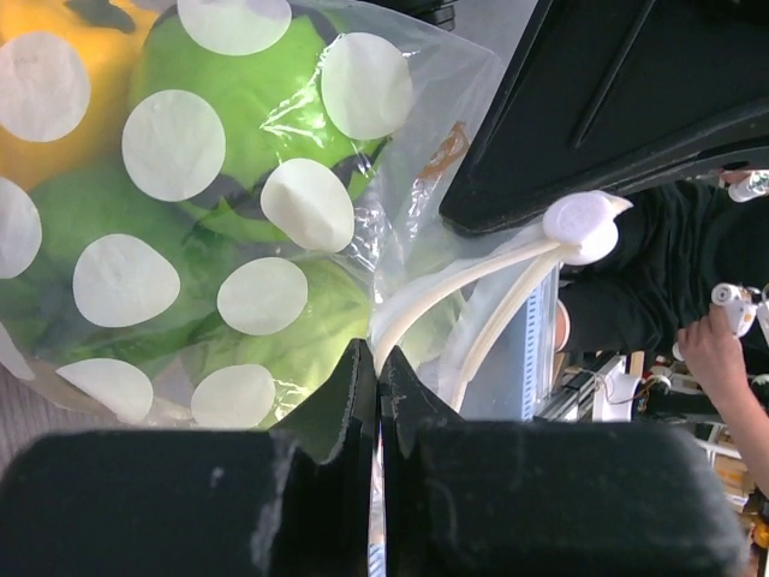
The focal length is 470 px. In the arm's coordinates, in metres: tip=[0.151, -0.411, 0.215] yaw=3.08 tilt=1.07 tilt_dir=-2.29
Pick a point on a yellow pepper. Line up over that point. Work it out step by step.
Yellow pepper: pixel (105, 30)
Where the gripper would land: (333, 340)
Offset right in the picture ≈ -0.058 m
Offset up in the picture ≈ 0.091 m
Picture right, in the arm's axes = (cos(yaw), sin(yaw)) = (cos(3.08), sin(3.08)) = (-0.998, 0.062)
Picture up, in the arm's axes = (-sin(yaw), cos(yaw)) = (-0.062, -0.998)
Move = offset right × picture right + offset up × picture up = -0.058 × (-0.998, 0.062) + 0.091 × (-0.062, -0.998) = (0.052, -0.094) m
Target = tip + move = (0.151, -0.411) + (0.052, -0.094) = (0.203, -0.505) m
Distance to move = √(0.052² + (-0.094)²) = 0.107 m
Lined up before moving (within 0.02 m)? 0.107 ≥ 0.02, so no
